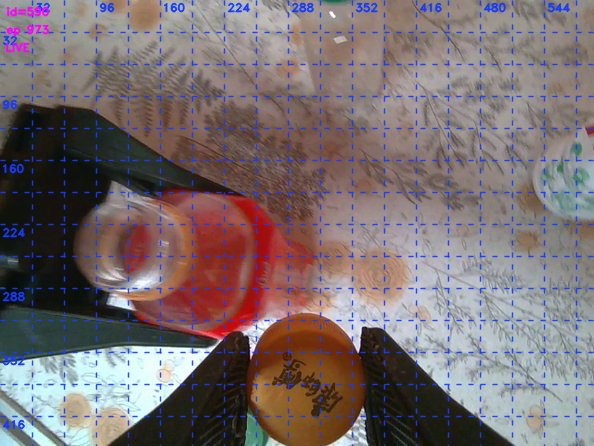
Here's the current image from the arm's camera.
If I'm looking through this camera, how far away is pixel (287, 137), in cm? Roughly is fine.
33 centimeters

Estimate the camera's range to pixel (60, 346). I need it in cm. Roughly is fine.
14 centimeters

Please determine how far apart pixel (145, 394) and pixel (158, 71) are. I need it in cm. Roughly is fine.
31 centimeters

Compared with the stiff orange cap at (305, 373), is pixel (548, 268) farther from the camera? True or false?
True

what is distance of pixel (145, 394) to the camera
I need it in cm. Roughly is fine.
31 centimeters

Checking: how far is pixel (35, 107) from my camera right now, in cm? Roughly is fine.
15 centimeters

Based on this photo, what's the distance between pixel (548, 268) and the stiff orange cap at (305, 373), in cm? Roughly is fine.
28 centimeters

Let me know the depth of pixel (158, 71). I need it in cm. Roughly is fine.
37 centimeters

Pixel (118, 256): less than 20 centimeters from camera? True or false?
True

